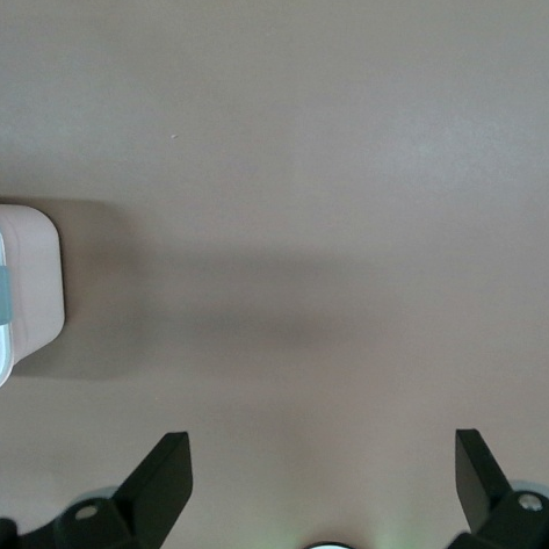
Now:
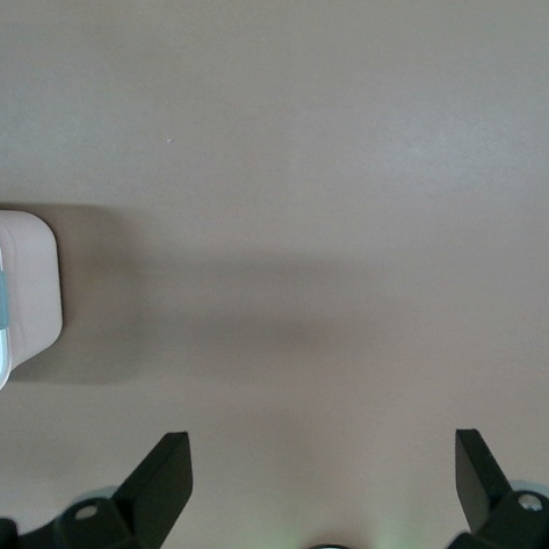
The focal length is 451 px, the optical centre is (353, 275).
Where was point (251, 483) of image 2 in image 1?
[252, 480]
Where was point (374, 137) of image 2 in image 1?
[379, 135]
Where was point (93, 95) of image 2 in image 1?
[97, 90]
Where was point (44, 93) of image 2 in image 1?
[48, 87]
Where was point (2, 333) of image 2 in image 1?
[5, 328]
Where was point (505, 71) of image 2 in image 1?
[512, 70]
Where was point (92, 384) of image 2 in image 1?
[93, 380]
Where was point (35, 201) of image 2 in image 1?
[38, 195]
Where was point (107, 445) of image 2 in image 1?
[108, 440]
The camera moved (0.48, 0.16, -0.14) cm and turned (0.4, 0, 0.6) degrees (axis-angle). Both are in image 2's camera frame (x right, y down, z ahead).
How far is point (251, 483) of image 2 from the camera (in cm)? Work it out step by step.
Same point in image 1: (252, 480)
Lens distortion: small
Without the rotation = (252, 480) rotated by (-0.4, 0, -0.6) degrees = (254, 485)
Parallax in x = 254 - 251 = 3 px, too small to triangulate
Estimated depth ≈ 67.7 cm
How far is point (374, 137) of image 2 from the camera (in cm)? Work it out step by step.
Same point in image 1: (379, 135)
Lens distortion: small
Without the rotation = (379, 135) rotated by (-0.4, 0, -0.6) degrees = (377, 138)
Parallax in x = 377 - 374 = 3 px, too small to triangulate
Estimated depth ≈ 58.1 cm
